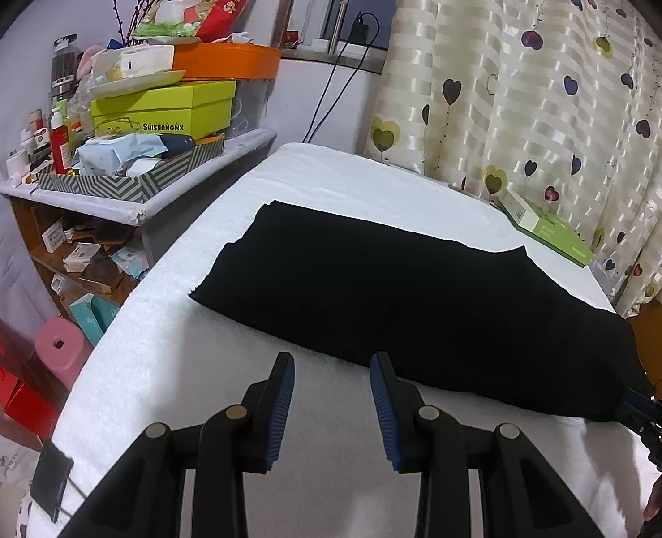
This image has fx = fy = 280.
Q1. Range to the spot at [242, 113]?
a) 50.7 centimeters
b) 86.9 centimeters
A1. a

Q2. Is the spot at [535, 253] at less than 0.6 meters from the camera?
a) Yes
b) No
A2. a

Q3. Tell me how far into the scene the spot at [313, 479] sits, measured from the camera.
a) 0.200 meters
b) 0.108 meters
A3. b

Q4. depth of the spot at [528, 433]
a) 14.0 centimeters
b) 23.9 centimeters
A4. a

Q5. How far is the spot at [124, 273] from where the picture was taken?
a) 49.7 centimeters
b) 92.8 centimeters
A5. a

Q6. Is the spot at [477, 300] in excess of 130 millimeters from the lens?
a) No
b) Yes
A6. b

